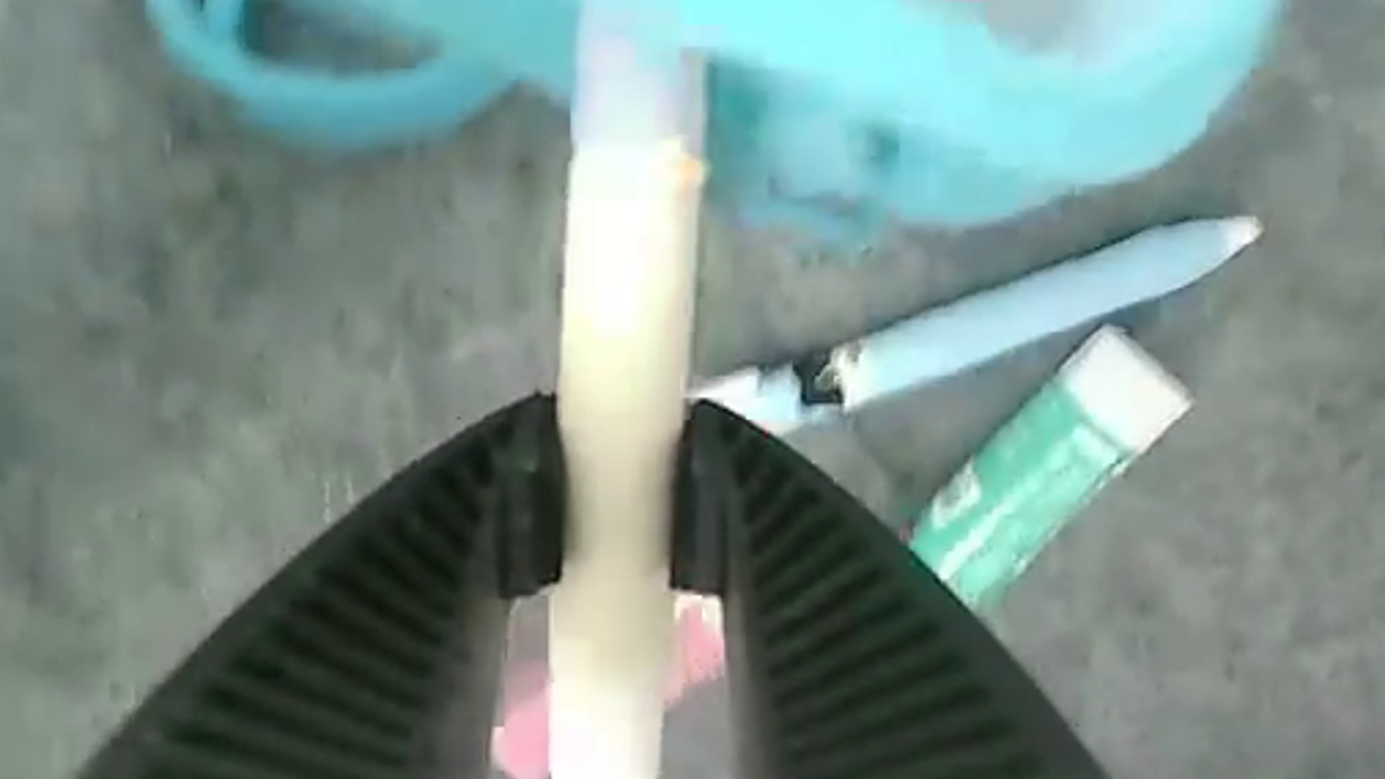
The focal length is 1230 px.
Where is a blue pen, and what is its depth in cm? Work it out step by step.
Pixel: (1038, 305)
Endpoints: (971, 296), (993, 361)
Size in pixels = sqrt((993 - 971)**2 + (361 - 296)**2) = 69 px
Real size ~ 1.3 cm
Distance = focal length * real size / size in pixels = 1230 * 1.3 / 69 = 23.2 cm
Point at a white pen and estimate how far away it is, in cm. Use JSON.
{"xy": [623, 272], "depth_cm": 12.8}
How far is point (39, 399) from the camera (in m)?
0.224
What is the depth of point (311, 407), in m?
0.225
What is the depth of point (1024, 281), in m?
0.217
